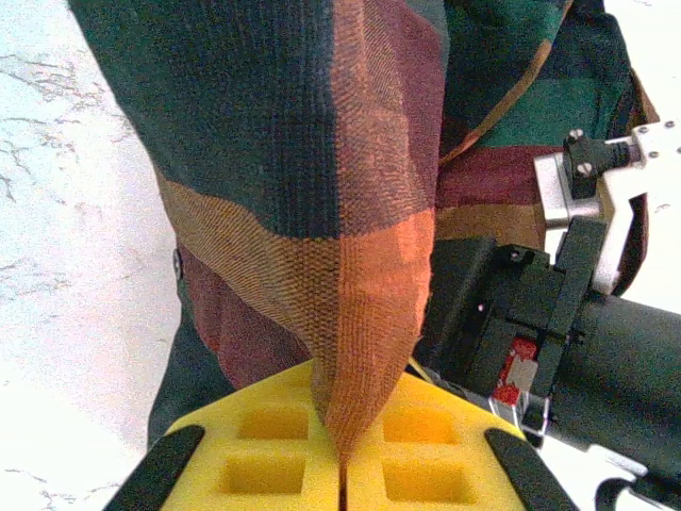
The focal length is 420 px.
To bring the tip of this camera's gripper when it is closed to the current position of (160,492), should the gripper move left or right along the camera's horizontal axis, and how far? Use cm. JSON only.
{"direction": "left", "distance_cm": 2.3}

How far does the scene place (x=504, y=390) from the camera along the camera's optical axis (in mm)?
126

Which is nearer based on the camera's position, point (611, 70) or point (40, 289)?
point (40, 289)

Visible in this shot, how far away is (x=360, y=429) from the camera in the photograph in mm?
62

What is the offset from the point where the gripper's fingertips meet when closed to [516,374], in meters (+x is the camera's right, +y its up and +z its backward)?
(0.053, -0.007, -0.031)

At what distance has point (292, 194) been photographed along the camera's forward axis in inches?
2.10

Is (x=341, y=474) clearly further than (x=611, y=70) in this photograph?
No

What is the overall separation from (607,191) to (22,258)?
0.265 meters

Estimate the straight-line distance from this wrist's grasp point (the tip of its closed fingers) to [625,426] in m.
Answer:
0.092

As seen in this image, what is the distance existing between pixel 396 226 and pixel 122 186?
7.50 inches

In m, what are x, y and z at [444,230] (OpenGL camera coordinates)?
(0.062, 0.014, -0.245)

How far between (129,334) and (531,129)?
257 mm

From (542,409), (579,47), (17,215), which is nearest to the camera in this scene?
(542,409)

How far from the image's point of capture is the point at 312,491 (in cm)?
5.1

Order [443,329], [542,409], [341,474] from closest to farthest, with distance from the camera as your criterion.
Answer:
[341,474] → [542,409] → [443,329]

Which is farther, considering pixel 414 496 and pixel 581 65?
pixel 581 65

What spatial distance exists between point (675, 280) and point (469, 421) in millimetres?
329

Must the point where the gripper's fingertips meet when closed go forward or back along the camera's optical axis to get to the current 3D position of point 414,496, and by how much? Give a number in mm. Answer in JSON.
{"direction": "back", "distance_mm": 34}

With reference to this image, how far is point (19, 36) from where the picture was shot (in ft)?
0.624

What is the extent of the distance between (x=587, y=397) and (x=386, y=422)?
9.2cm

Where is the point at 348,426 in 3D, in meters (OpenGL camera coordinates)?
(0.001, -0.026, -0.064)

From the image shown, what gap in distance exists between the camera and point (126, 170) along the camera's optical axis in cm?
20.8

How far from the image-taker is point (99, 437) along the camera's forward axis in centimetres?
22.1

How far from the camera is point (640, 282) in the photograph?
296mm

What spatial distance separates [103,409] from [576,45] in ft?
1.146

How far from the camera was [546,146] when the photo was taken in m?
0.247

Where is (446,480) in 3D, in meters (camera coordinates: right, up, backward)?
(0.016, -0.033, -0.060)
